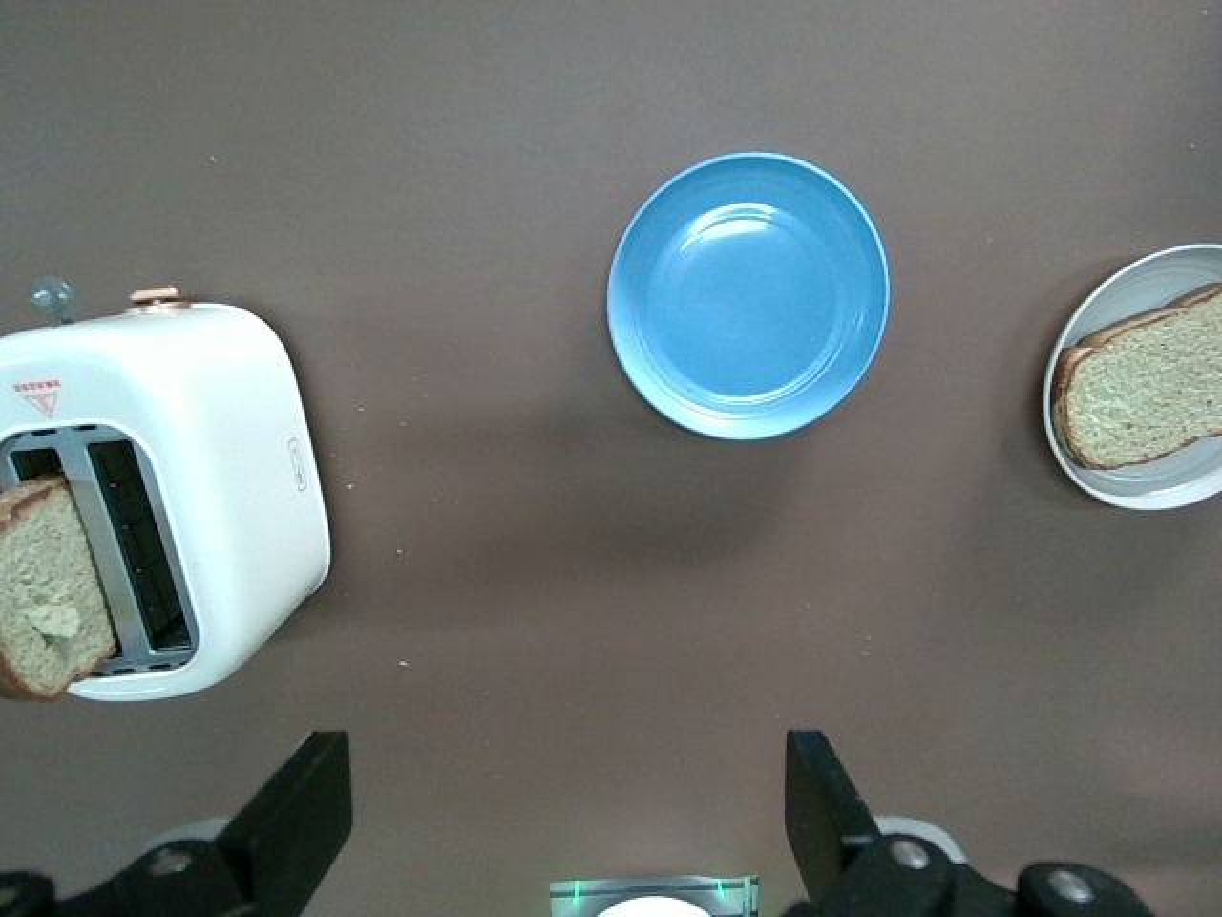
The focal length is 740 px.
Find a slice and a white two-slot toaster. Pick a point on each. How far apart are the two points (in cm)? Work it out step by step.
Slice: at (58, 635), depth: about 38.9 cm
White two-slot toaster: at (163, 405), depth: about 39.6 cm
Difference in the image plane: about 13.3 cm
Depth difference = 39.6 - 38.9 = 0.7 cm
Total distance = sqrt(difference in the image plane^2 + depth difference^2) = sqrt(13.3^2 + 0.7^2) = 13.3 cm
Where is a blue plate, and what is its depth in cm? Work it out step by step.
Pixel: (749, 291)
Edge pixels: (748, 153), (748, 438)
Size in the image = 438 - 153 = 285 px
True size: about 19.7 cm
Depth = focal length * true size / size in the image = 740 * 19.7 / 285 = 51.2 cm
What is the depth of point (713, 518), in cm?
59.0
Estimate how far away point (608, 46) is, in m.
0.495
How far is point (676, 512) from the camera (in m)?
0.587
